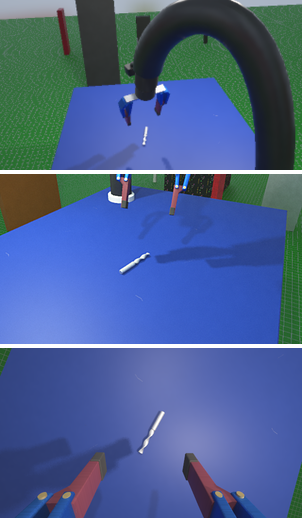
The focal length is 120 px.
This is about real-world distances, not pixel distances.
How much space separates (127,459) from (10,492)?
206 mm

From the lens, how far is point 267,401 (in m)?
0.28

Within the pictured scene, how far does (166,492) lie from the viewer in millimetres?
245

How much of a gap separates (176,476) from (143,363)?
23.7 centimetres

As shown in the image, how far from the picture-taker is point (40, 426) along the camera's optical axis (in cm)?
21.8

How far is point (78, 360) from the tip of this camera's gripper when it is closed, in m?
0.23

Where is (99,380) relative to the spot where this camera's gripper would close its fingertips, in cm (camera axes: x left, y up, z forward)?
(9.1, 13.2, 9.6)

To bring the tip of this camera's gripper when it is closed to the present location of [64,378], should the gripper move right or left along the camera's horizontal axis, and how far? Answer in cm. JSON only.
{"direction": "left", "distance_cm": 15.4}

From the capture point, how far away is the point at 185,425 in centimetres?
25.1

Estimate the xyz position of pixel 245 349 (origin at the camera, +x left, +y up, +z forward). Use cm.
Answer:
(-21.1, 18.6, 27.0)

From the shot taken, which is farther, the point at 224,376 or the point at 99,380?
the point at 224,376

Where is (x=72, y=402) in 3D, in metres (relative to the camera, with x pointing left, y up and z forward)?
(0.146, 0.057, 0.225)

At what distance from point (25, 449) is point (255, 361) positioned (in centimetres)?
50.1

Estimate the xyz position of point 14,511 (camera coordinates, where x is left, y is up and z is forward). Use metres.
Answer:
(0.239, -0.136, 0.211)

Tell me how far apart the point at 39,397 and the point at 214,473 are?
0.37 m

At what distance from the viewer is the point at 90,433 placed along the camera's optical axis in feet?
0.75

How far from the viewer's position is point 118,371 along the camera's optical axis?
9.28 inches

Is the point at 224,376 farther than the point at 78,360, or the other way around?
the point at 224,376

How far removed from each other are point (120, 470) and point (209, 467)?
0.19 meters

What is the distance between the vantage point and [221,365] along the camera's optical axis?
0.26m

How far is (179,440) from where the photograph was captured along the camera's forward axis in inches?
9.81

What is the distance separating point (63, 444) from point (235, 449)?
0.35 metres

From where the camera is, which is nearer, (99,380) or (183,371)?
(99,380)

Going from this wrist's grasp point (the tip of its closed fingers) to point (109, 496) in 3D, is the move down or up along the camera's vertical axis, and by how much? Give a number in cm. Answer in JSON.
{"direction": "down", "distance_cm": 8.9}
